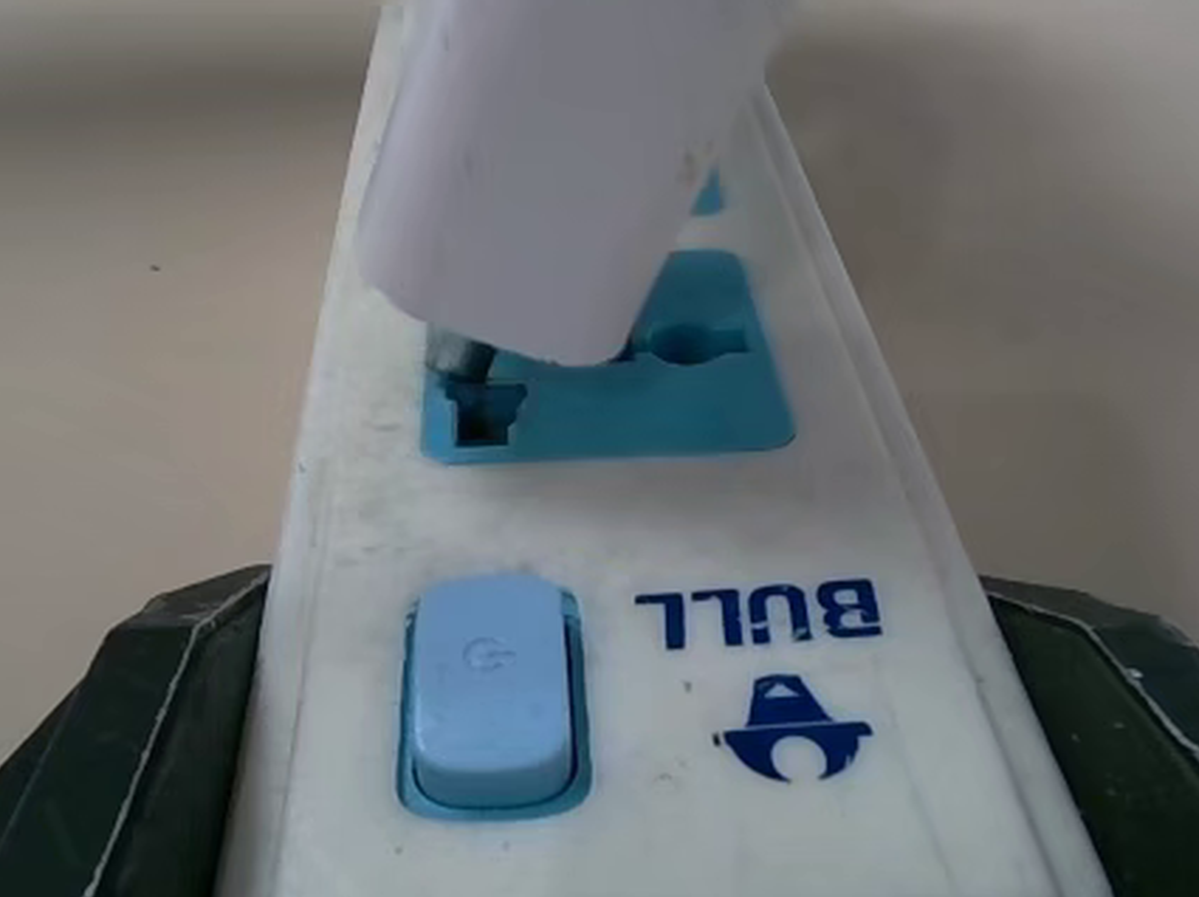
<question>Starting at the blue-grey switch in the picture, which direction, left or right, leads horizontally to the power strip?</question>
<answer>right</answer>
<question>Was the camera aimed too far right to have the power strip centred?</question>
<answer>no</answer>
